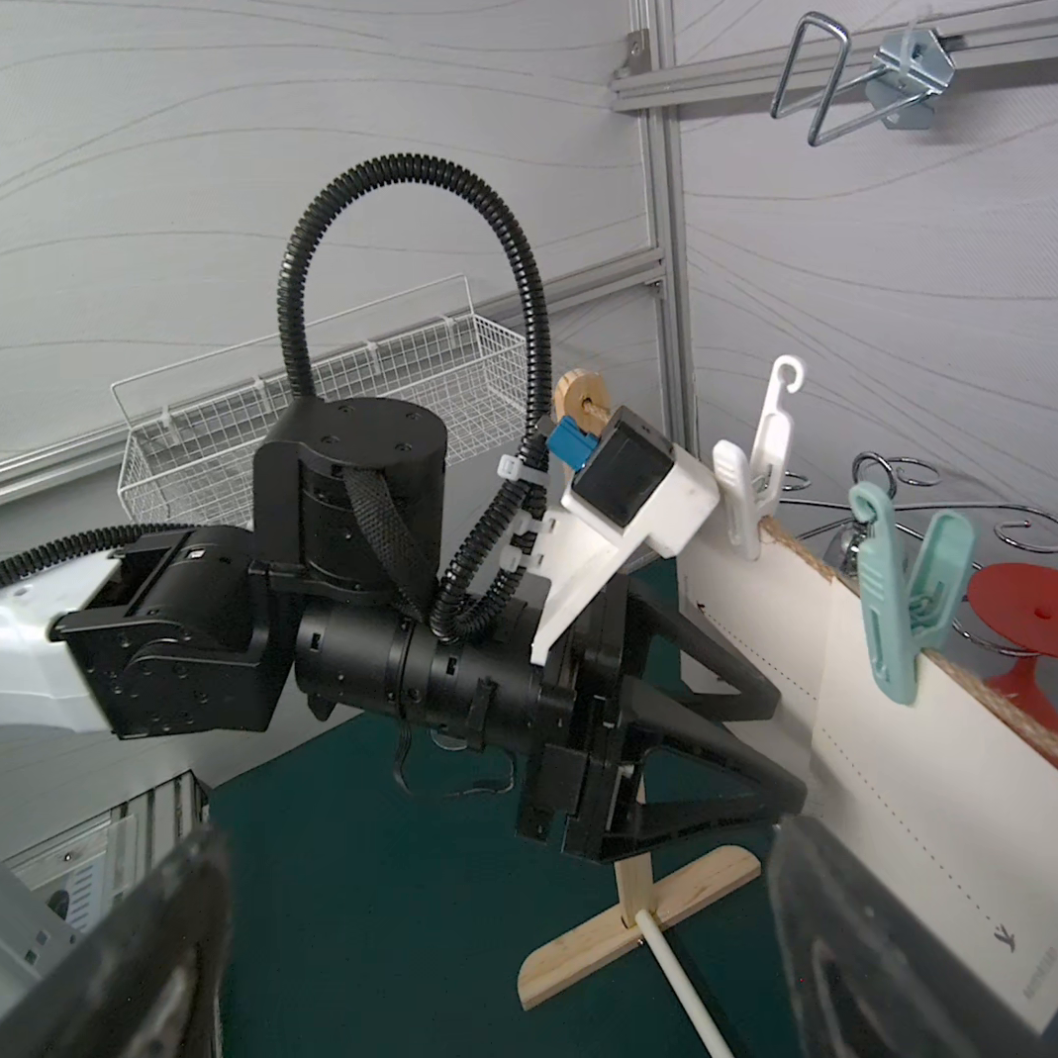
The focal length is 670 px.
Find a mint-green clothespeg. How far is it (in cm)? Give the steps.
Position in the image: (904, 602)
Edges: (860, 596), (966, 585)
Size in the image = √((966 − 860)² + (596 − 585)²) = 107 px
True size ≈ 3.0 cm
Distance = focal length × true size ÷ size in the image = 670 × 3.0 ÷ 107 = 18.8 cm
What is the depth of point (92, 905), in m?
0.669
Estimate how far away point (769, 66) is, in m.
0.570
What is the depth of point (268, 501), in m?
0.262
